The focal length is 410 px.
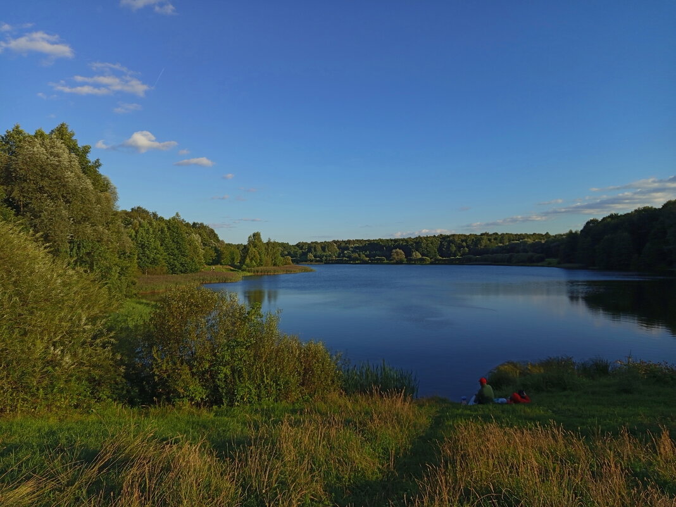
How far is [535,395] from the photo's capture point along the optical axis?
13273 mm

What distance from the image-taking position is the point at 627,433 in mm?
7020

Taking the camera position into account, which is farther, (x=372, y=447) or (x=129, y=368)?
(x=129, y=368)

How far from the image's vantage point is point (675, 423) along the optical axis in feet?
26.0

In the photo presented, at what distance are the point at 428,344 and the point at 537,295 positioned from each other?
2834cm

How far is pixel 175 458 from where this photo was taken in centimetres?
559

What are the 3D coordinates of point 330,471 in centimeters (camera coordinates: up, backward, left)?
(-319, -594, 11)

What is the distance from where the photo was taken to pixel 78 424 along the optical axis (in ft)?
26.8

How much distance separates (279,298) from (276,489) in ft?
145

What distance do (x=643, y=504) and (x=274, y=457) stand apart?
4.66 meters

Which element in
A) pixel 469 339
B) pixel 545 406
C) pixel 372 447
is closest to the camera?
pixel 372 447

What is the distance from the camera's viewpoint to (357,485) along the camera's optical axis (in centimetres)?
574

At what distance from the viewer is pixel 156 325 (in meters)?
11.2

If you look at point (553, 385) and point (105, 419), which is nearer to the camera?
point (105, 419)

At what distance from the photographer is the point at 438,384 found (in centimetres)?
1658

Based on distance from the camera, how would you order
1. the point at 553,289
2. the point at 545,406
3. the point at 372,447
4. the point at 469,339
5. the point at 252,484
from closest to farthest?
the point at 252,484 → the point at 372,447 → the point at 545,406 → the point at 469,339 → the point at 553,289

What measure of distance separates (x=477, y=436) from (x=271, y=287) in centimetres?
5741

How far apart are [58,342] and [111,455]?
18.1 feet

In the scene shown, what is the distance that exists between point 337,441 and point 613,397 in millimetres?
9130

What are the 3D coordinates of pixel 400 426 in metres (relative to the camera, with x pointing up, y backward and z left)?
(-3.49, -8.20, -1.27)

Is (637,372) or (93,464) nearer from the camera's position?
(93,464)

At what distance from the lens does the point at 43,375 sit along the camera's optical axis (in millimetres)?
9422

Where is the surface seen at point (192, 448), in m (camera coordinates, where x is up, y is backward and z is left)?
(-2.74, -5.71, 2.04)
